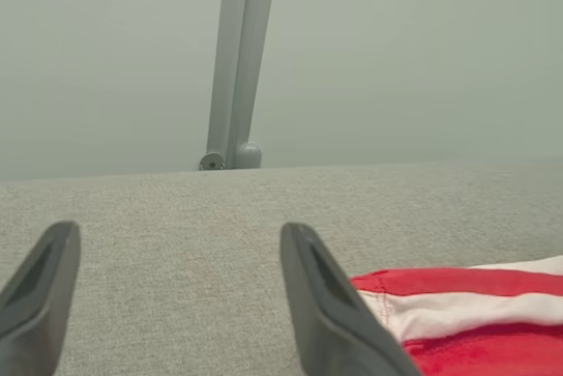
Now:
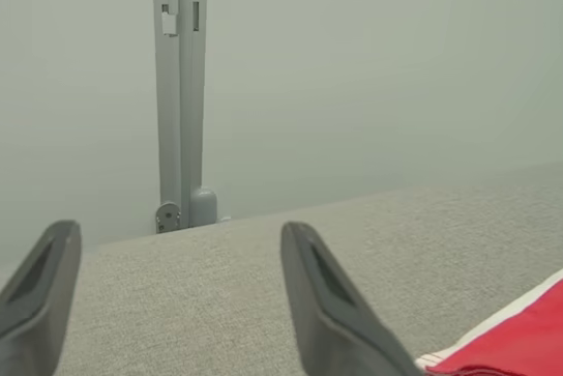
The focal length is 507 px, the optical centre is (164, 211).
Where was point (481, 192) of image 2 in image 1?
[538, 168]
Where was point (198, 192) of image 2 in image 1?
[244, 146]
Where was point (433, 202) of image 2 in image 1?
[487, 171]
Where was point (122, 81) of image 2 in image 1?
[185, 23]
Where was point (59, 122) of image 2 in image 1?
[118, 58]
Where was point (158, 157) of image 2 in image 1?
[210, 106]
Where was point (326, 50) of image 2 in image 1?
[395, 14]
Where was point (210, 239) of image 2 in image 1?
[260, 179]
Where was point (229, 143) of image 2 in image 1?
[282, 100]
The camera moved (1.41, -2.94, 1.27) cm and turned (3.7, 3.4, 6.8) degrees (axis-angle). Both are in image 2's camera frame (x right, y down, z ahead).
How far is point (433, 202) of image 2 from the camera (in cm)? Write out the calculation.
In image 1: (487, 171)
Lens distortion: small
With the camera's turn undone = (487, 171) rotated by (-3.7, -3.4, -6.8) degrees = (440, 170)
Disparity in y = 170 - 202 = -32 px
Pixels from centre = 170 - 211 = -41 px
Depth = (focal length × move down - pixels from centre × move ahead) / disparity = (507 × (-2.94) - (-41) × 1.27) / (-32) = (-1490.58 - (-52.07)) / (-32) = -1438.51 / (-32) = 45.0 cm
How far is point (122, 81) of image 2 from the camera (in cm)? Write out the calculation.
In image 1: (185, 23)
Lens distortion: small
With the camera's turn undone = (185, 23) rotated by (-3.7, -3.4, -6.8) degrees = (135, 60)
Disparity in y = 60 - 81 = -21 px
Pixels from centre = 60 - 211 = -151 px
Depth = (focal length × move down - pixels from centre × move ahead) / disparity = (507 × (-2.94) - (-151) × 1.27) / (-21) = (-1490.58 - (-191.77)) / (-21) = -1298.81 / (-21) = 61.8 cm
